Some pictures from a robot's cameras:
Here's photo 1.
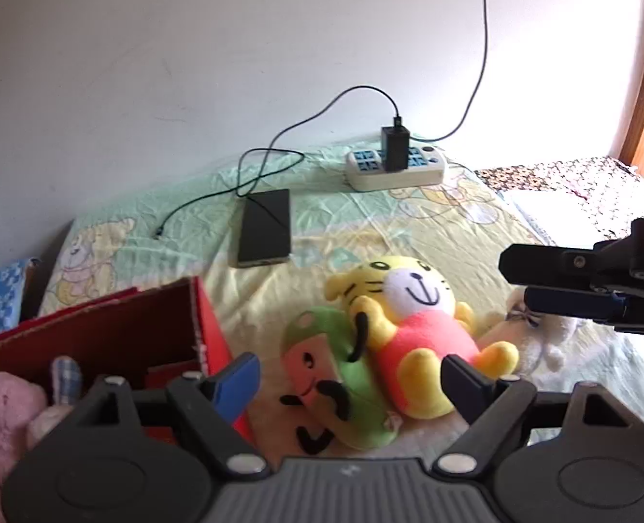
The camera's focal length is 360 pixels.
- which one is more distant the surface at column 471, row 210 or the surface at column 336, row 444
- the surface at column 471, row 210
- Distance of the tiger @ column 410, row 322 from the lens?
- around 28.9 cm
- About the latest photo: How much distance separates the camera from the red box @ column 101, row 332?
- around 26.4 cm
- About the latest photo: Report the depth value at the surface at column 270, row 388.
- around 33.1 cm
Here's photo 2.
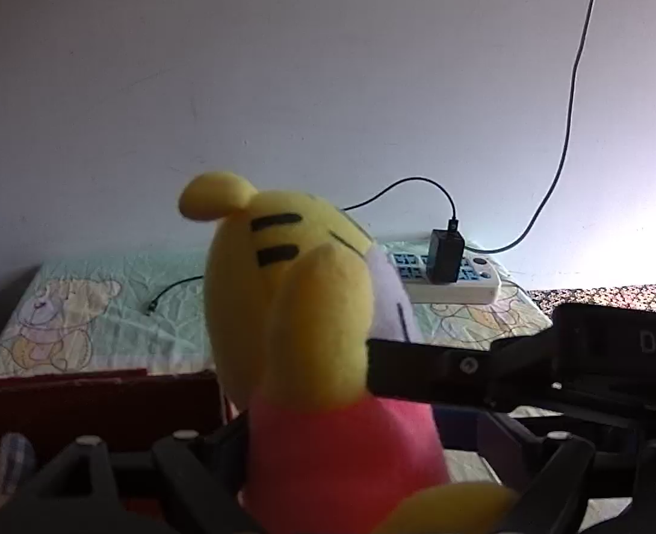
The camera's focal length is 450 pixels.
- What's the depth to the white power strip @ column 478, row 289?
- around 60.3 cm
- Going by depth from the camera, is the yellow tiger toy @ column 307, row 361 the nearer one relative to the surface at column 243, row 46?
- yes
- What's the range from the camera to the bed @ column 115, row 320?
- around 52.1 cm
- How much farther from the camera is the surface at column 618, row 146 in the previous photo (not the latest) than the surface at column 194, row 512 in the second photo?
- 87.0 cm
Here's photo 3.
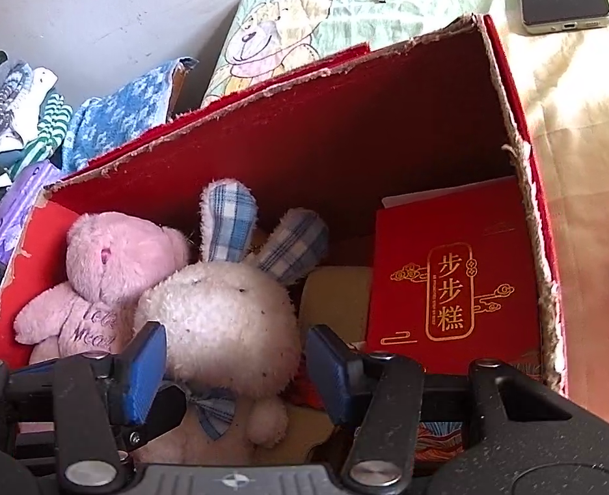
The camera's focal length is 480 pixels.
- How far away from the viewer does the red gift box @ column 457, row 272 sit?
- around 21.3 cm
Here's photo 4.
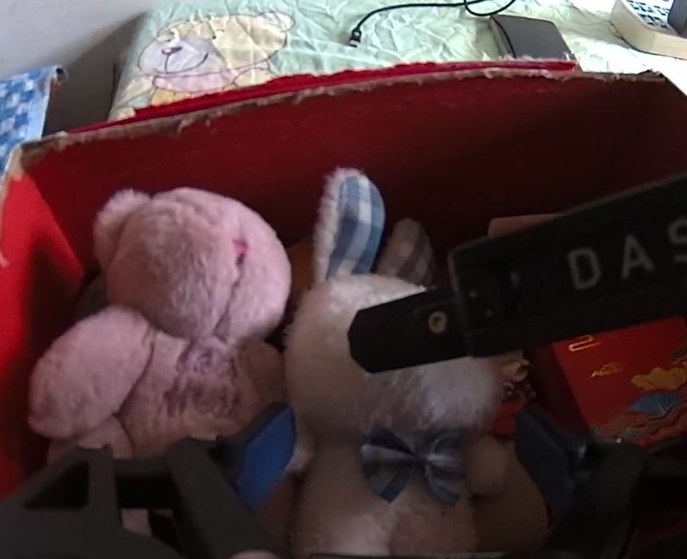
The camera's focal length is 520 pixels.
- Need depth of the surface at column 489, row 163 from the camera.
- around 23.0 cm
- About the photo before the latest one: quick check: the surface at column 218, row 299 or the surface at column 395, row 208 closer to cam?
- the surface at column 218, row 299
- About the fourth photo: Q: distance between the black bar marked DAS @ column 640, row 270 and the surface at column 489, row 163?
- around 17.9 cm
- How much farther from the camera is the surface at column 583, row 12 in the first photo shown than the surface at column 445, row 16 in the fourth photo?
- 9.3 cm
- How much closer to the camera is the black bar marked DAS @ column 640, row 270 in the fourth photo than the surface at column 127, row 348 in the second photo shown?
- 41.6 cm
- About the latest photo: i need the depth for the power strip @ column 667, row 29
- around 46.4 cm
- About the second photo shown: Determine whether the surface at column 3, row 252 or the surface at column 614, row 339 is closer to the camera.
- the surface at column 614, row 339
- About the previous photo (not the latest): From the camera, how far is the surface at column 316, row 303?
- around 26.0 cm
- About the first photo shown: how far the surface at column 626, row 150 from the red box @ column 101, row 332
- around 155.2 cm
